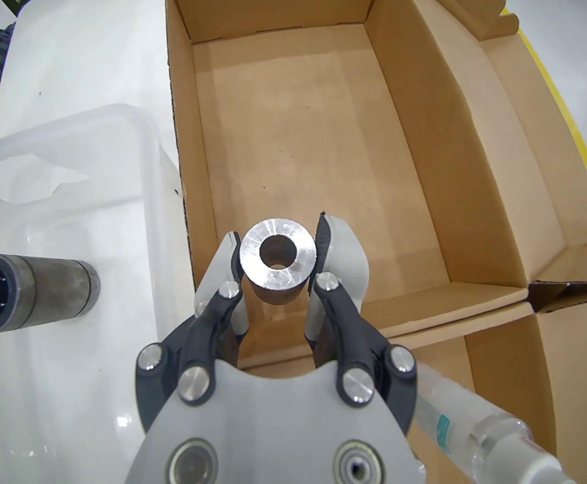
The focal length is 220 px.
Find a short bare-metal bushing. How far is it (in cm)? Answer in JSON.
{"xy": [274, 281], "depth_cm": 10.3}
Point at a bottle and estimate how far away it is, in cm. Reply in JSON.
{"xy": [490, 444], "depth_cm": 9.0}
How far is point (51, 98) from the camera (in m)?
0.23
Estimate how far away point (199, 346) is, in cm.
6.7
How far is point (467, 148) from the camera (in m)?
0.16
